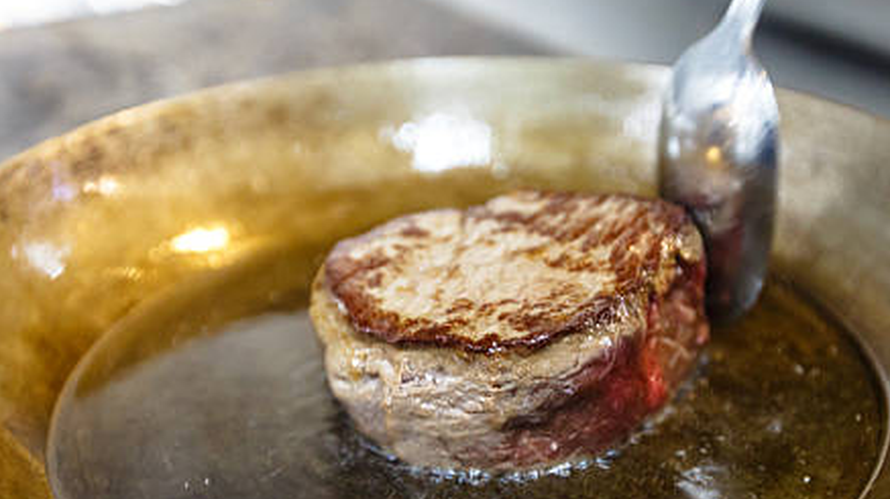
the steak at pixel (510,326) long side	8.5cm
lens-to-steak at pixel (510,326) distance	29.4cm
